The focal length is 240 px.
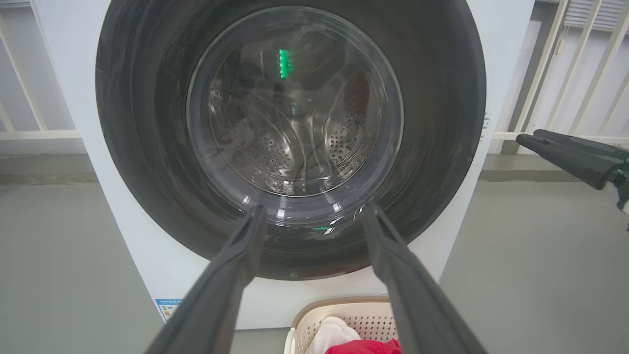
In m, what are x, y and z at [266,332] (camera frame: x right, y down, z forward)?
(-0.108, 0.362, 0.536)

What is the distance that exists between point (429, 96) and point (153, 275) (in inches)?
21.32

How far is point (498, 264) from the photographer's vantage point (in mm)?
737

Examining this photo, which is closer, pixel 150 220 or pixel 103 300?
pixel 150 220

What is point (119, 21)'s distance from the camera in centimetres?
23.8

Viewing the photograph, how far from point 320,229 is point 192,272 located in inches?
9.89

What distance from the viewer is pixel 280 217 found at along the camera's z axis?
1.370 ft

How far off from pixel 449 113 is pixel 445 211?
19.1 cm

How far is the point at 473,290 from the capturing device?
651mm

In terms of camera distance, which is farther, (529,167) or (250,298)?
(529,167)

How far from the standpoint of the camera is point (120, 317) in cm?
55.5

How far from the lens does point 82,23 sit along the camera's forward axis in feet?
0.851

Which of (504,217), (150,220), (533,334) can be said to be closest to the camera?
(150,220)

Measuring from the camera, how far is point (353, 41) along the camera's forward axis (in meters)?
0.291

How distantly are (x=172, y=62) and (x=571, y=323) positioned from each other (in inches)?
39.06

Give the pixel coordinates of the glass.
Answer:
(295, 107)

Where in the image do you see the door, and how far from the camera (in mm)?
(432, 148), 323 mm

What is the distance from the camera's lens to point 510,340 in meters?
0.523

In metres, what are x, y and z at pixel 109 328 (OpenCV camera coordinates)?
(-0.475, 0.365, 0.531)
